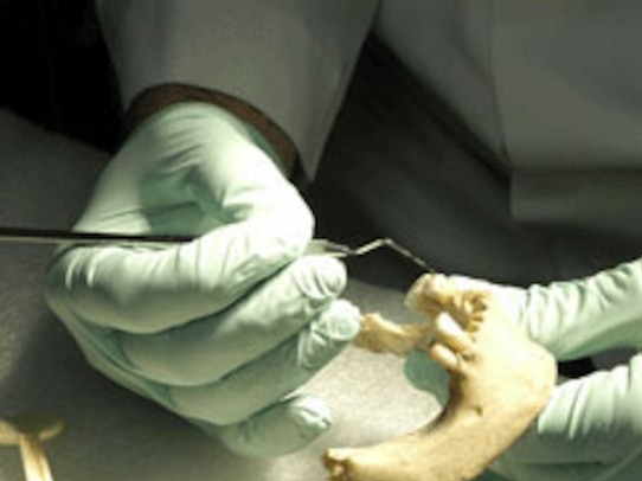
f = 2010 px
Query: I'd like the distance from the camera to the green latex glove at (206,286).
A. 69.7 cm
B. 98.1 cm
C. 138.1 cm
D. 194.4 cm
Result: A.
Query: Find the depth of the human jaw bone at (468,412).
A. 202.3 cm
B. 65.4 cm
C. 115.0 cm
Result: B.
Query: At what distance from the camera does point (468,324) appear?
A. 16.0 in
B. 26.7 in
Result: B.
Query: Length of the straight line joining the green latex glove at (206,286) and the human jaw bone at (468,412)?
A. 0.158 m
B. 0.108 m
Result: B.
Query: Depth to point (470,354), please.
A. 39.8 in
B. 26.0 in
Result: B.
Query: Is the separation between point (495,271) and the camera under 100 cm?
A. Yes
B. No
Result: A.
